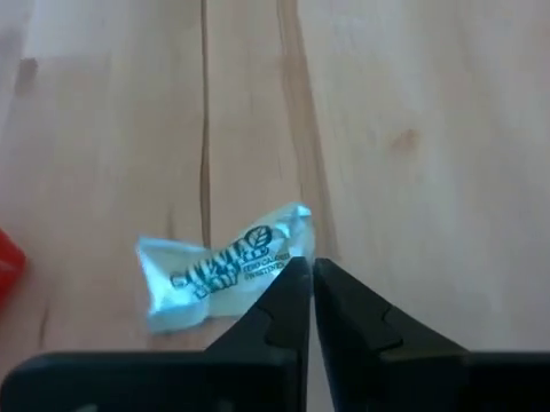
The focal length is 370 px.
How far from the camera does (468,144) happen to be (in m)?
0.139

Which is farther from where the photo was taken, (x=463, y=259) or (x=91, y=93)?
(x=91, y=93)

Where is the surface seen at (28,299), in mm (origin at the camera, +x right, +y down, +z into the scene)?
(-83, 31, 124)

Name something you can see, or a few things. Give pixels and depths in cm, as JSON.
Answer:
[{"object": "worktop", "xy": [458, 137], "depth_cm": 14.1}]

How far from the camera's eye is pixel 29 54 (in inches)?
6.79

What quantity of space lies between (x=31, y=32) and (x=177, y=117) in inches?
3.71

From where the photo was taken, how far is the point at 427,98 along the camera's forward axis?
14.9 cm

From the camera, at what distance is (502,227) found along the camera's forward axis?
0.125 metres

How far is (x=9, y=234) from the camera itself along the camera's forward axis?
13.5 centimetres

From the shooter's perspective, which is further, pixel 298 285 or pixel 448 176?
pixel 448 176

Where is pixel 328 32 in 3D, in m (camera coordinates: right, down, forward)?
(0.024, -0.079, 0.168)

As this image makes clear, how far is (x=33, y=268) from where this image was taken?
0.421 feet

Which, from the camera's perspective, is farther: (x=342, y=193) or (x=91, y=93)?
(x=91, y=93)

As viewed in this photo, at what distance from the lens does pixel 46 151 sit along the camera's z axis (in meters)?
0.149

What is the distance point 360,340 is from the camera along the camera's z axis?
6.3cm

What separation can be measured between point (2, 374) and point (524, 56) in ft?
0.744

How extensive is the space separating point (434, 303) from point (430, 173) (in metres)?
0.048

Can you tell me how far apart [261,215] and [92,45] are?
0.120 metres
